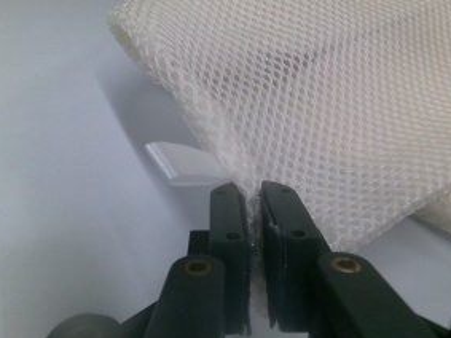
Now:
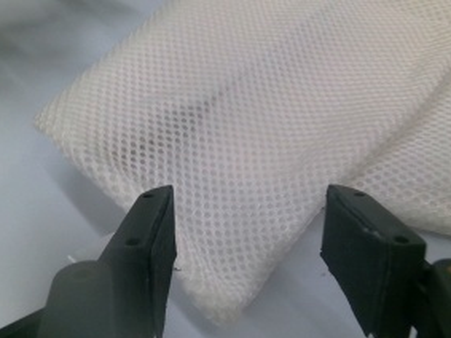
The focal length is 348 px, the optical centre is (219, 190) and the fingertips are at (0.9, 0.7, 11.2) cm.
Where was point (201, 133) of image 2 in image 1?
[292, 87]
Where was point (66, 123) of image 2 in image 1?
[153, 19]
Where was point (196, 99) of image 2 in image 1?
[296, 48]
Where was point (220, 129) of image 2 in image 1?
[314, 91]
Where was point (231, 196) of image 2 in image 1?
[320, 163]
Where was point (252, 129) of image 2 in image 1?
[349, 103]
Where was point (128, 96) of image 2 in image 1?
[221, 20]
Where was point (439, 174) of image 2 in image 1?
out of view
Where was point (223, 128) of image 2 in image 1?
[318, 90]
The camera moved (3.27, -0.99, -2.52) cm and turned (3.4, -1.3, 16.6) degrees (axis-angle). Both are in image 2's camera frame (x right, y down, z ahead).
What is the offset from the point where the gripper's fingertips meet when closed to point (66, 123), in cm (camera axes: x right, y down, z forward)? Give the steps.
Match in image 1: (153, 19)
Lens distortion: small
Without the rotation = (153, 19) rotated by (-3.4, 1.3, -16.6) degrees = (121, 68)
Parallax in x = 121 - 66 = 55 px
Pixels from centre = 121 - 219 = -98 px
Depth = (focal length * move right - pixels from centre * move ahead) / parallax = (348 * 3.27 - (-98) * (-2.52)) / 55 = (1137.96 - 246.96) / 55 = 891 / 55 = 16.2 cm
Right of the camera = (x - centre x) * depth / focal length = (66 - 219) * 16.2 / 348 = -7.1 cm
Down from the camera = (y - centre y) * depth / focal length = (123 - 190) * 16.2 / 348 = -3.1 cm
Offset = (right, down, depth) - fingertips = (-7.1, -3.1, 16.2) - (0.9, 0.7, 11.2) = (-8.0, -3.8, 5.0) cm
Between the fingers? no
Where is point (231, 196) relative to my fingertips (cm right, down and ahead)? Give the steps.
Match in image 1: (320, 163)
Lens distortion: small
Without the rotation = (320, 163) rotated by (-3.4, 1.3, -16.6) degrees = (319, 154)
Parallax in x = 319 - 231 = 88 px
Pixels from centre = 319 - 219 = 100 px
Depth = (focal length * move right - pixels from centre * move ahead) / parallax = (348 * 3.27 - 100 * (-2.52)) / 88 = (1137.96 - (-252)) / 88 = 1389.96 / 88 = 15.8 cm
Right of the camera = (x - centre x) * depth / focal length = (231 - 219) * 15.8 / 348 = 0.5 cm
Down from the camera = (y - centre y) * depth / focal length = (196 - 190) * 15.8 / 348 = 0.3 cm
Offset = (right, down, depth) - fingertips = (0.5, 0.3, 15.8) - (0.9, 0.7, 11.2) = (-0.4, -0.4, 4.6) cm
Between the fingers? no
